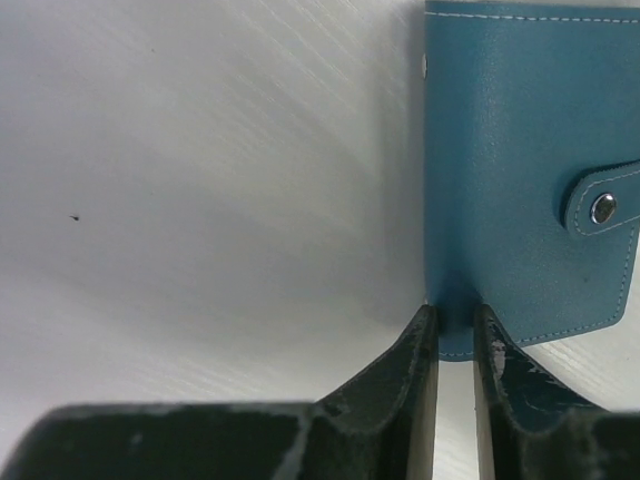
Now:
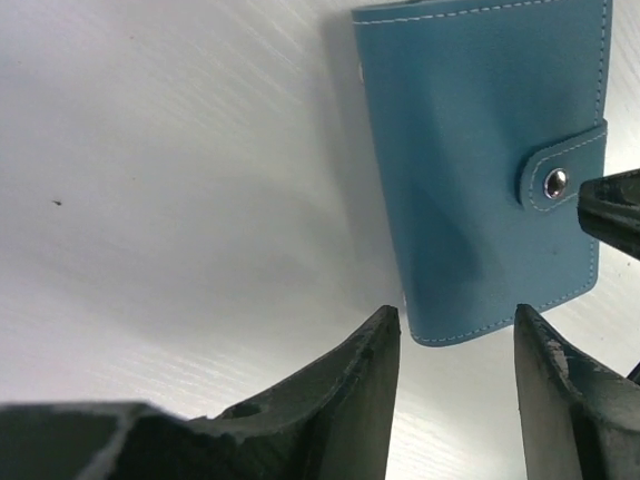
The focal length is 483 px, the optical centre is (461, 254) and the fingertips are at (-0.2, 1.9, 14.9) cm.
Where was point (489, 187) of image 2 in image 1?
[535, 203]
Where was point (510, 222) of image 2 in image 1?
[550, 242]
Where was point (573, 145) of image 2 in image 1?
[625, 173]
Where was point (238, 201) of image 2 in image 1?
[262, 219]
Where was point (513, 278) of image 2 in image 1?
[543, 299]
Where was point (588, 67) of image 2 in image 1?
out of view
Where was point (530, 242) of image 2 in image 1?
[567, 264]
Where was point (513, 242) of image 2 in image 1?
[549, 263]
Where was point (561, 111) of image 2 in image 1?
[618, 137]
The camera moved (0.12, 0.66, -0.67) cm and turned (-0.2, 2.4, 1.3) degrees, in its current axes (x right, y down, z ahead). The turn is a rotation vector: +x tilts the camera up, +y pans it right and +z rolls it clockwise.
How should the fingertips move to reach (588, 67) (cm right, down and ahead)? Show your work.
Same point in image 1: out of view, so can't triangulate
Depth ≈ 13.8 cm
Right of the camera = (x - centre x) * depth / focal length = (588 - 461) * 13.8 / 483 = 3.6 cm
Down from the camera = (y - centre y) * depth / focal length = (67 - 254) * 13.8 / 483 = -5.3 cm
Offset = (right, down, depth) - fingertips = (3.6, -5.3, 13.8) - (-0.2, 1.9, 14.9) = (3.8, -7.2, -1.1) cm
Between the fingers? no
